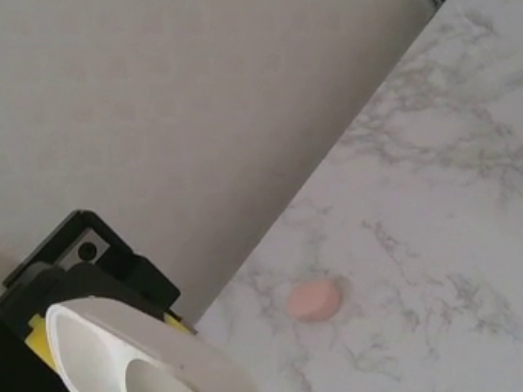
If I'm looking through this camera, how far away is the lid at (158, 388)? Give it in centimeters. ~11.4 centimeters
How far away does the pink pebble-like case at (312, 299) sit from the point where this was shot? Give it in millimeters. ~623 millimeters
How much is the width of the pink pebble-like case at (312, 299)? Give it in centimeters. ~6.0 centimeters
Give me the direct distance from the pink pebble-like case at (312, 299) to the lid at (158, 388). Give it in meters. ~0.517 meters
